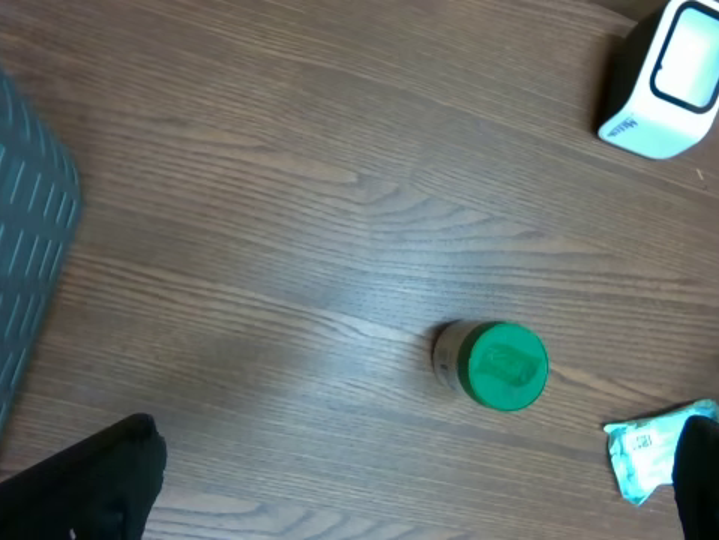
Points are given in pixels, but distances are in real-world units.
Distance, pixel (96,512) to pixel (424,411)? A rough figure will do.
I get 364 mm.
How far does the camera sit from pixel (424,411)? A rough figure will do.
It's about 423 mm away.
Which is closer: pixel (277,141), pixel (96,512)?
The closer one is pixel (96,512).
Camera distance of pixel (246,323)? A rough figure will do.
The camera is 406 mm from pixel (246,323).
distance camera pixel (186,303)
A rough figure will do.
Approximately 400 mm.
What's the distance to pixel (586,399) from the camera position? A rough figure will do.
Roughly 448 mm.
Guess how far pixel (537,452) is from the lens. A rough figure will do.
436 mm from the camera.
